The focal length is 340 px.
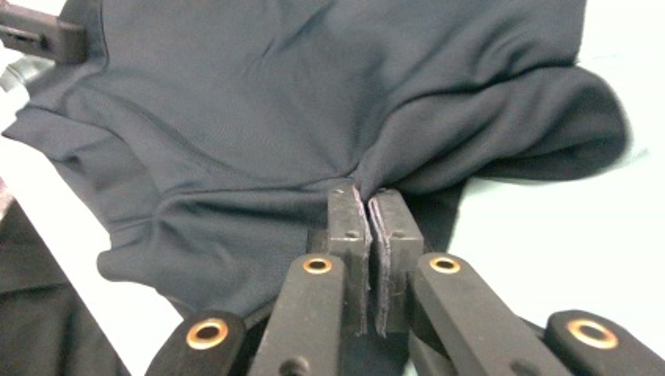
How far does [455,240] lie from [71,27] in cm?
24.5

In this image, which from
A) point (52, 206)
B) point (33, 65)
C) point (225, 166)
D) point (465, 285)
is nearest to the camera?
point (465, 285)

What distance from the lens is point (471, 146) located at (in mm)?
89

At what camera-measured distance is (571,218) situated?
0.107 meters

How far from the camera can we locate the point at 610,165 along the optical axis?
104 millimetres

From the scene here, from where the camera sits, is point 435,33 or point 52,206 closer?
point 435,33

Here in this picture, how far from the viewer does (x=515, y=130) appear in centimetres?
8.5

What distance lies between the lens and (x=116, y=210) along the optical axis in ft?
0.514

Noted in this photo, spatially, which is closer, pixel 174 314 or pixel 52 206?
pixel 174 314

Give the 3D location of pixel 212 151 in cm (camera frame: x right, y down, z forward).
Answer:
(-5.2, -1.6, 14.9)

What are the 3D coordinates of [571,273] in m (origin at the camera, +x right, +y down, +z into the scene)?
(0.071, 0.025, 0.100)

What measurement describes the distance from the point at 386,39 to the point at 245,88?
0.081 metres

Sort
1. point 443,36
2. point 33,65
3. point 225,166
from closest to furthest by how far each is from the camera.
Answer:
point 443,36
point 225,166
point 33,65

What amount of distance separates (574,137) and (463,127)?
0.096 ft

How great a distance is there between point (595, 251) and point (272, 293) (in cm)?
9.7

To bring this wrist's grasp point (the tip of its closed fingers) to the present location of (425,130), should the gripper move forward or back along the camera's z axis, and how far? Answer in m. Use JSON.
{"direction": "back", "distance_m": 0.025}

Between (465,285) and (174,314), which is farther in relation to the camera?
(174,314)

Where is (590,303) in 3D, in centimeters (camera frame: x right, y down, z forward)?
(7.2, 3.2, 9.5)

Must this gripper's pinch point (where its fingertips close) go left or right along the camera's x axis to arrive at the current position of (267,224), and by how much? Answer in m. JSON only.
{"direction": "left", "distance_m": 0.030}

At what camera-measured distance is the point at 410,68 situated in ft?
0.303

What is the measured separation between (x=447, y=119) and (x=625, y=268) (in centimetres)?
6.9

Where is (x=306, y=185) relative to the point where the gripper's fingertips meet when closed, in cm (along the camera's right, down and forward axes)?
(-1.8, -0.7, 0.5)

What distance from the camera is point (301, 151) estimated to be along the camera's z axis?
0.420 feet

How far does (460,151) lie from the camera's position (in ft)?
0.298

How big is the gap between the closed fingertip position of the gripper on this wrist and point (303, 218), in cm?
1.8

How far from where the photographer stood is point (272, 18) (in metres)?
0.167

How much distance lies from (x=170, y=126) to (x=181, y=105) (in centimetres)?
1.2
